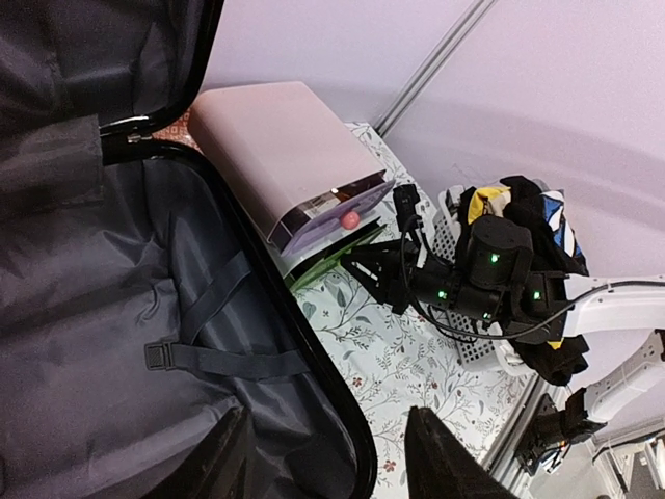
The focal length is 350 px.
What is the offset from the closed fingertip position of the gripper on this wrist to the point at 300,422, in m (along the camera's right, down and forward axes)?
(-0.027, 0.118, 0.215)

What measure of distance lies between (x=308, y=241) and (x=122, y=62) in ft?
1.003

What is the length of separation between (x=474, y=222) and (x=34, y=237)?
47.7cm

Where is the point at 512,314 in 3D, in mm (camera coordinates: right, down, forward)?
(201, 76, 348)

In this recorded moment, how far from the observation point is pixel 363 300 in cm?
52.6

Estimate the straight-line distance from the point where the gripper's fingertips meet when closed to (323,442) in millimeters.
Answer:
247

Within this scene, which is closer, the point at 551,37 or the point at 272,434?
the point at 272,434

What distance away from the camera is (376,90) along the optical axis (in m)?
0.751

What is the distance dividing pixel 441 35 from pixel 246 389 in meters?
0.774

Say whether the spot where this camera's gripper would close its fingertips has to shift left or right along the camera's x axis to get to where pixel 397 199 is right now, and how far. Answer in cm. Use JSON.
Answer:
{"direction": "right", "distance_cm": 7.8}

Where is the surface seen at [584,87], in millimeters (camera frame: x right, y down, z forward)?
(510, -313, 533)

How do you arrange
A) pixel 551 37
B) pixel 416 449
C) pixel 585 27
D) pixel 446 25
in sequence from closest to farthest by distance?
pixel 416 449 → pixel 585 27 → pixel 551 37 → pixel 446 25

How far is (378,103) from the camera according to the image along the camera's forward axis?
80.7 cm

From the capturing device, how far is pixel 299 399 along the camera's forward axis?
31.1 cm

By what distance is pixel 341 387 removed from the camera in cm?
29.1

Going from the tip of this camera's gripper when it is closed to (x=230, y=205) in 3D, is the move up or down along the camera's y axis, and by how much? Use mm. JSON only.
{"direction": "up", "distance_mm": 91}

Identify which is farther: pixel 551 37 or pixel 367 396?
pixel 551 37

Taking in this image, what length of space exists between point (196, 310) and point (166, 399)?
0.315ft

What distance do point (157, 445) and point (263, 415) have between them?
0.107 metres

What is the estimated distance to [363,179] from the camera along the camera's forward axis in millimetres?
424

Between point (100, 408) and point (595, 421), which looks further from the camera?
point (595, 421)

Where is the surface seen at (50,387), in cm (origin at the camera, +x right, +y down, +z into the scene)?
(-26.5, 13.5, 24.5)

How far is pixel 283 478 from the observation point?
0.303 metres

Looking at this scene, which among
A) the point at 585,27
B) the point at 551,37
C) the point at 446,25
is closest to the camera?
the point at 585,27

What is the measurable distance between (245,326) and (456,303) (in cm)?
23.5

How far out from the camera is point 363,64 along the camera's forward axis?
0.645 metres

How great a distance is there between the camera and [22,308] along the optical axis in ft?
0.884
